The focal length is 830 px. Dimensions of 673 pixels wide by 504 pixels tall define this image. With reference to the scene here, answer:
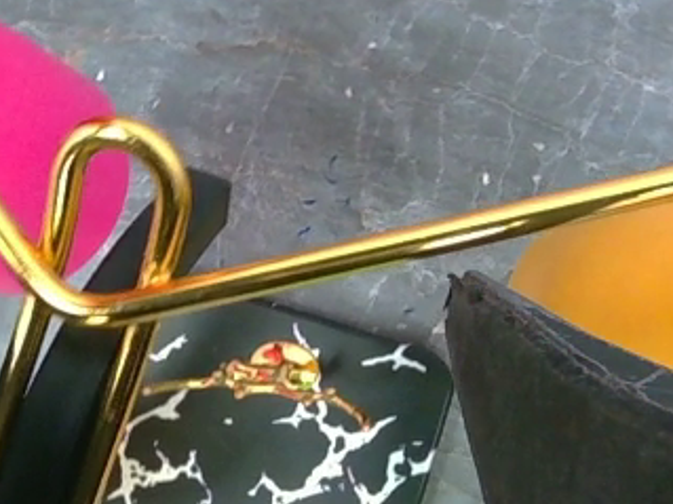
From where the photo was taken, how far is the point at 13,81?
0.20m

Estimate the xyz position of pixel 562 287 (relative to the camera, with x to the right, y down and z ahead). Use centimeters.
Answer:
(5.4, 0.8, 21.0)

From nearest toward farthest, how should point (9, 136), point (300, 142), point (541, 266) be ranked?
point (9, 136)
point (541, 266)
point (300, 142)

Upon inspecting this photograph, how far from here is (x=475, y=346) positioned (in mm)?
139

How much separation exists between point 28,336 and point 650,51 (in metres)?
0.33

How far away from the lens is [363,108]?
0.38 metres

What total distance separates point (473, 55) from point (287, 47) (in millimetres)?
85

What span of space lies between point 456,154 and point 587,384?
28.3 cm

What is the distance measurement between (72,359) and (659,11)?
335 mm

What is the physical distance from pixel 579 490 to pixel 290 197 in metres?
0.29

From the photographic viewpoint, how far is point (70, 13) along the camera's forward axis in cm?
39.8

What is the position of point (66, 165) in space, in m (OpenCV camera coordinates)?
(-0.036, -0.012, 0.106)

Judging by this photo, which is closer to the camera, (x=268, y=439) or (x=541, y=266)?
(x=541, y=266)

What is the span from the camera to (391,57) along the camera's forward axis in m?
0.38

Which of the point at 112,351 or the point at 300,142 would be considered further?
the point at 300,142

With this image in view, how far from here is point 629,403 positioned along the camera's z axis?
0.09 metres

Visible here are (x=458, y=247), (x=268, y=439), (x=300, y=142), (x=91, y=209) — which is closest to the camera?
(x=458, y=247)

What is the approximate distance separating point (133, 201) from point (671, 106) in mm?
243

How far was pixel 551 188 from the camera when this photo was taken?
372mm

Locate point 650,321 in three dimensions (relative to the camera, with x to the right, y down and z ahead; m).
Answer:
(0.064, 0.014, 0.180)

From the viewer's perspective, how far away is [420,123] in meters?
0.38

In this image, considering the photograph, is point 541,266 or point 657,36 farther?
point 657,36

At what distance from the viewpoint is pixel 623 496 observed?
0.09m
